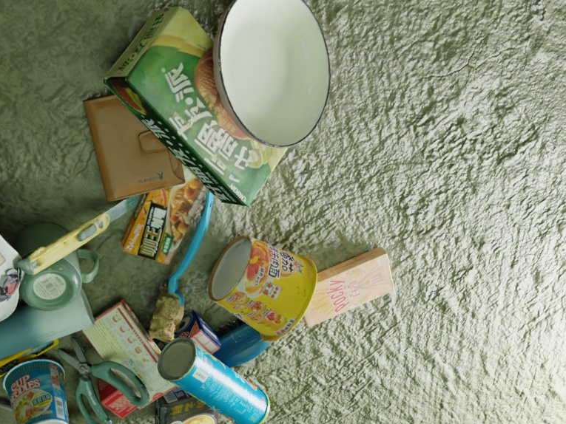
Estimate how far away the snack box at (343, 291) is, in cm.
110.2
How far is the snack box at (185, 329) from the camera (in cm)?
108.5
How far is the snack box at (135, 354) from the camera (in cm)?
103.2
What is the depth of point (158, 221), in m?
0.93
